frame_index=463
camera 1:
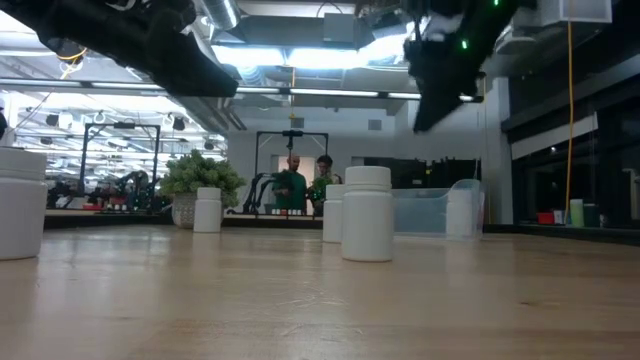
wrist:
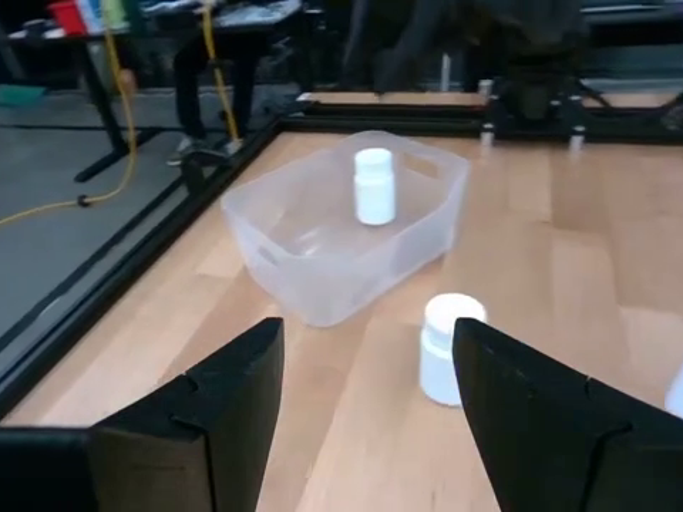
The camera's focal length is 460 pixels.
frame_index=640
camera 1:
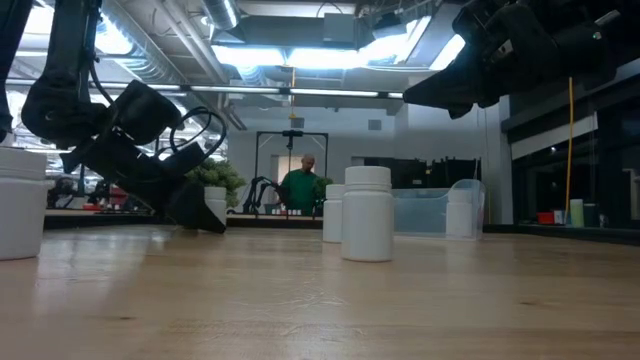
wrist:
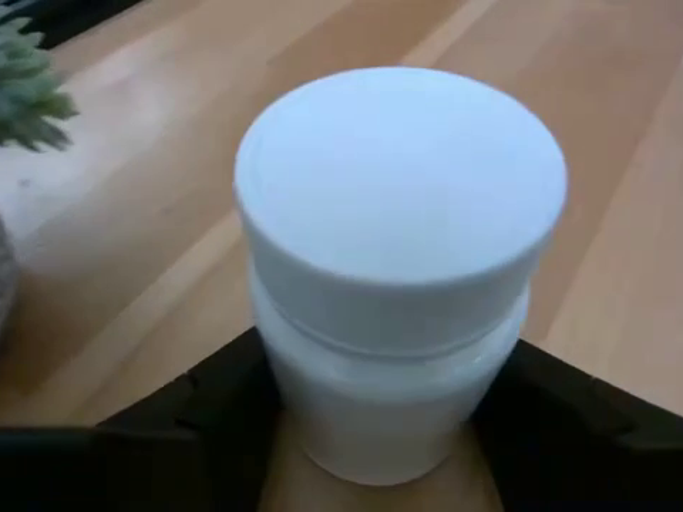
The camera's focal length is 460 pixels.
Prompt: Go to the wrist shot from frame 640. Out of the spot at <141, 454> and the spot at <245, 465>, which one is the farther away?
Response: The spot at <245, 465>

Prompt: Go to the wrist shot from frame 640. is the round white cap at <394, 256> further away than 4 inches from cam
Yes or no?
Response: No

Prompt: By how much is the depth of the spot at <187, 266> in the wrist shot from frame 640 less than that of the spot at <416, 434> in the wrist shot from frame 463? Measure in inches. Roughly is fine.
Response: 7 inches

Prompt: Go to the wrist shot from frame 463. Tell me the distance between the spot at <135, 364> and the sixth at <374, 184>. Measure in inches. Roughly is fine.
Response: 11 inches

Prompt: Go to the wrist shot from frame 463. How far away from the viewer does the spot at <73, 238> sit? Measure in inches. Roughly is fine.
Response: 87 inches

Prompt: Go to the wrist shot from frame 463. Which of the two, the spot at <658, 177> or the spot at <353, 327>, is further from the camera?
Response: The spot at <658, 177>

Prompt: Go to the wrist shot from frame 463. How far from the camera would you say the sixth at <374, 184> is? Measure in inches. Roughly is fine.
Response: 18 inches

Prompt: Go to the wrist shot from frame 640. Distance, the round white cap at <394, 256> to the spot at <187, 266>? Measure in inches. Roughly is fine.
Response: 4 inches

